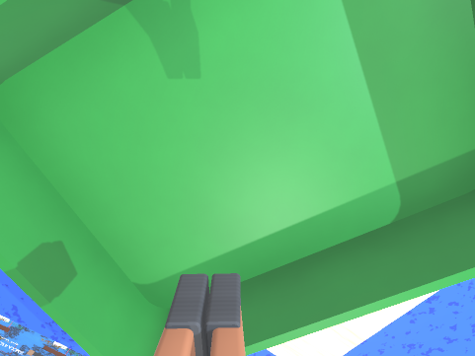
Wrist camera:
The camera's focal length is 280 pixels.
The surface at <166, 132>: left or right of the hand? left
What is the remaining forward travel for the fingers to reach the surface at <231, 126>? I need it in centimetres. 12.1
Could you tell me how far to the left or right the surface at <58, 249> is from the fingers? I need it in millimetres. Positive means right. -114
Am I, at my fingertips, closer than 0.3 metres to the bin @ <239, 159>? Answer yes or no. yes
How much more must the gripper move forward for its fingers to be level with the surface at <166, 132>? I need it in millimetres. 121
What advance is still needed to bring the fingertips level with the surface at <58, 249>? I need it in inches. 3.6
